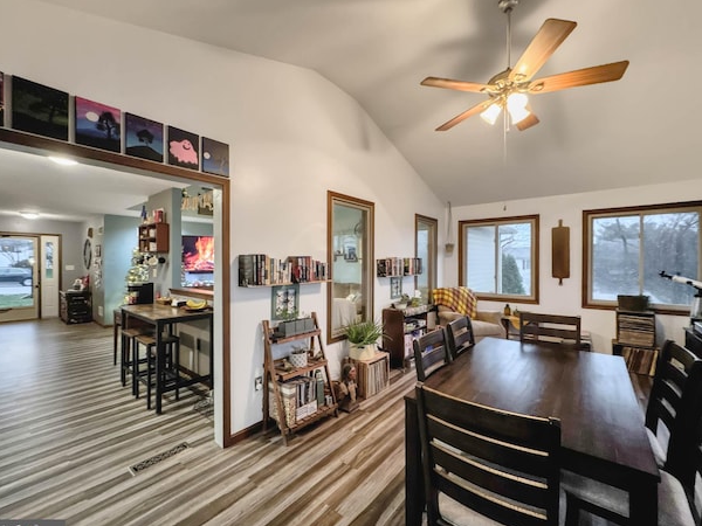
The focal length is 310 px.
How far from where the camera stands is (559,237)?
4640 millimetres

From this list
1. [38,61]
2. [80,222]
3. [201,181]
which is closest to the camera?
[38,61]

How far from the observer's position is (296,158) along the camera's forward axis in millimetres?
2910

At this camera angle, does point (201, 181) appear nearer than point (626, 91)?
Yes

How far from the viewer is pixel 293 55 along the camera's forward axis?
2692mm

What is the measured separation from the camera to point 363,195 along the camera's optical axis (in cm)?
376

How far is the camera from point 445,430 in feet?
3.44

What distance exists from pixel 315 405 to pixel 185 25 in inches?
116

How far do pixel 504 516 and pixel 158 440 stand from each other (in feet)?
8.45

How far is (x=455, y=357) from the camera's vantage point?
7.10 ft

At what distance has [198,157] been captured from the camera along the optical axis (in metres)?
2.20

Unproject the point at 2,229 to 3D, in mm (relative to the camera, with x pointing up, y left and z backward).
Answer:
(763, 8036, -7075)

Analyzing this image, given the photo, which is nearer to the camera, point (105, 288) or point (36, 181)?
point (36, 181)

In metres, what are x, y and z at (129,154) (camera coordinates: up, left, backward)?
(0.65, 1.34, -1.86)

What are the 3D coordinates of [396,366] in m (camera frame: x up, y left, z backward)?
(-1.38, -0.59, -4.08)

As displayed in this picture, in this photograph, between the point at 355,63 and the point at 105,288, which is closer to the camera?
the point at 355,63

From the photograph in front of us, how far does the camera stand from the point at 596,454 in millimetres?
1024

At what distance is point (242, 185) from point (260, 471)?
2112mm

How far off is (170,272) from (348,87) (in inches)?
133

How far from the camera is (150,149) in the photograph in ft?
6.41

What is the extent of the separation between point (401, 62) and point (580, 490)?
3.24m

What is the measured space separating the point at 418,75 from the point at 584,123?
1.93 metres

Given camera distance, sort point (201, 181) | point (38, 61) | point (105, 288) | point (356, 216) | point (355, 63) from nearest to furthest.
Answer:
1. point (38, 61)
2. point (201, 181)
3. point (355, 63)
4. point (356, 216)
5. point (105, 288)
